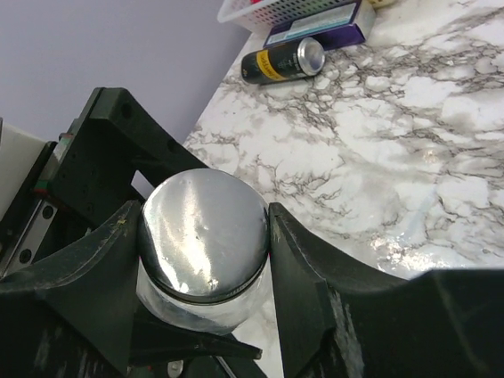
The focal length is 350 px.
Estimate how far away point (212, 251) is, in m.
0.130
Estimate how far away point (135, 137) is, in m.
0.172
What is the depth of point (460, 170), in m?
0.325
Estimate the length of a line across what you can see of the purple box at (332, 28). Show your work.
Real size ≈ 17.9 cm
Endpoints: (266, 48), (374, 17)
Size in pixels = √((374 − 266)² + (48 − 17)²) = 112 px
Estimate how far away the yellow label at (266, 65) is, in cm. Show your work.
Real size ≈ 5.8 cm
Endpoints: (258, 52), (277, 80)
Size in pixels = √((277 − 258)² + (80 − 52)²) = 34 px
Distance = focal length × real size ÷ size in pixels = 350 × 5.8 ÷ 34 = 59.7 cm
